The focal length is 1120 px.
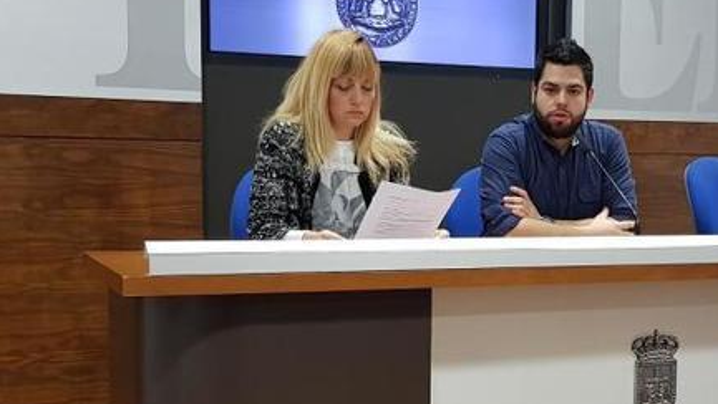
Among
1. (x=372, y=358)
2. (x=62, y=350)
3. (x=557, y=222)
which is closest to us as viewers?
(x=372, y=358)

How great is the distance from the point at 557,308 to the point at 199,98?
193 centimetres

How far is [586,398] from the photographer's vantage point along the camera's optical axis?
7.41 feet

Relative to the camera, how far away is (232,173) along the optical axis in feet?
13.0

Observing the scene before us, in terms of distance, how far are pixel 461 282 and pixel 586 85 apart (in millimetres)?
1173

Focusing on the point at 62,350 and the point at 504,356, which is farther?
the point at 62,350

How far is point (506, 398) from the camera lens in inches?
86.6

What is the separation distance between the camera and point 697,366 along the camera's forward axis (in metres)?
2.35

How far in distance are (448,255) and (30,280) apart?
80.7 inches

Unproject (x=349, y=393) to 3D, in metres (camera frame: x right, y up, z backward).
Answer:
(-0.02, -0.35, -2.04)

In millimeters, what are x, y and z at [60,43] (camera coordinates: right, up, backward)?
(-926, 491, -3696)

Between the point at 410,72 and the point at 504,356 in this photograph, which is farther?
the point at 410,72

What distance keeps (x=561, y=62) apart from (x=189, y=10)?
1365 millimetres

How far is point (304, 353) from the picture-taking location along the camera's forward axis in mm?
2016

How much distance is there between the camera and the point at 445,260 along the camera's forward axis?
2.07 meters

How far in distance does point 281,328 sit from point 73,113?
76.9 inches

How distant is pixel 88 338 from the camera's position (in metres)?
3.78

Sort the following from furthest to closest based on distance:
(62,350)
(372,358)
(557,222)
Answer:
(62,350) > (557,222) > (372,358)

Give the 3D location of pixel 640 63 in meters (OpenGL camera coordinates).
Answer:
(1.11, 0.55, -4.36)

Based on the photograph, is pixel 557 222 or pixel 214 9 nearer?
pixel 557 222

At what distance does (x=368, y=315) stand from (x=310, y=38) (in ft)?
7.02

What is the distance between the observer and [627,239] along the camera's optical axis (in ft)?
7.60

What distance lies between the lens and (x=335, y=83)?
9.10 feet
